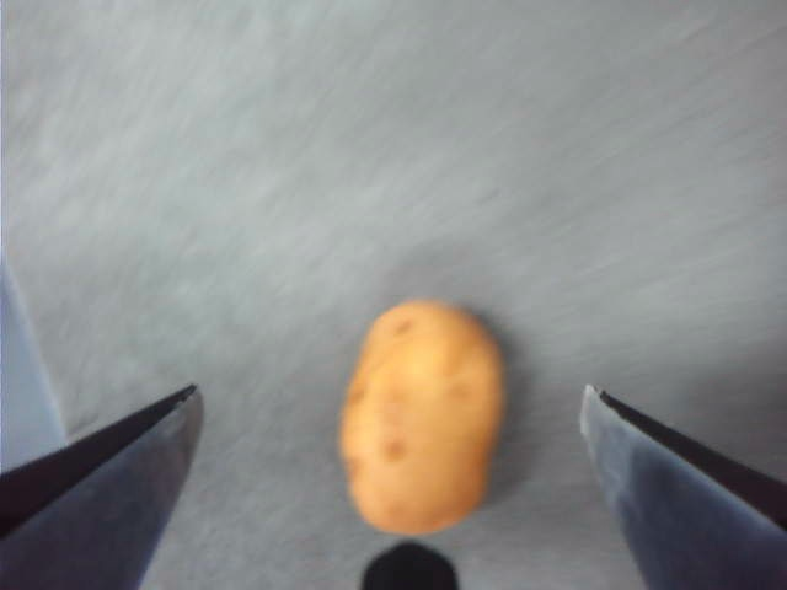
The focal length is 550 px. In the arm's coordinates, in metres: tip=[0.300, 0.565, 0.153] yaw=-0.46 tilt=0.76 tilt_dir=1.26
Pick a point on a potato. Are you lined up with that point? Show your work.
Potato: at (424, 417)
Going straight down, the gripper lands at: (427, 437)
Gap right in the picture ≈ 0.000 m
Gap up in the picture ≈ 0.008 m
Picture right, in the arm's axes = (cos(yaw), sin(yaw)) = (cos(-0.46), sin(-0.46)) = (0.896, -0.444)
Picture up, in the arm's axes = (-sin(yaw), cos(yaw)) = (0.444, 0.896)
Move = gap right × picture right + gap up × picture up = 0.000 × (0.896, -0.444) + 0.008 × (0.444, 0.896) = (0.004, 0.007) m
Goal = tip + move = (0.300, 0.565) + (0.004, 0.007) = (0.304, 0.572) m
Length of the move = √(0.004² + 0.007²) = 0.008 m
Lined up (within 0.02 m)? 0.008 < 0.02, so yes
